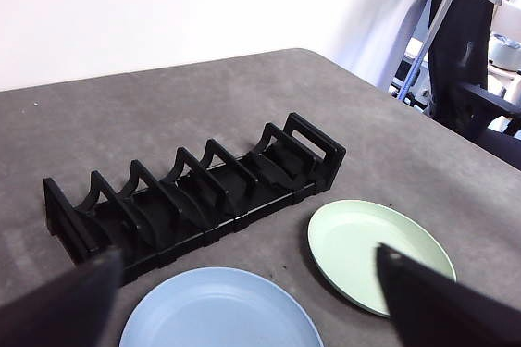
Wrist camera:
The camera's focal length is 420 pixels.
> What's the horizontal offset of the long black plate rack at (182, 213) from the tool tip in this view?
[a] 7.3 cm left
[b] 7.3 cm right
[a]
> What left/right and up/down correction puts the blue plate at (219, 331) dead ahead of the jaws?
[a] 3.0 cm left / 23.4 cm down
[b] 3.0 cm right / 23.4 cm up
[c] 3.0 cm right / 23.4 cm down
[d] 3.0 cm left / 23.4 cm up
[a]
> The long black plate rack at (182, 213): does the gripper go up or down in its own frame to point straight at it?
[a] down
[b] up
[a]
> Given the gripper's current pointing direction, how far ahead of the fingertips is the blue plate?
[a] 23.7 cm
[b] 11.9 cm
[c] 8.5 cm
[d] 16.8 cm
[a]
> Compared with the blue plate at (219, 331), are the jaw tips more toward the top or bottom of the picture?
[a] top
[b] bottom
[a]
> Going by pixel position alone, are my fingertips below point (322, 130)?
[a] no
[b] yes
[b]
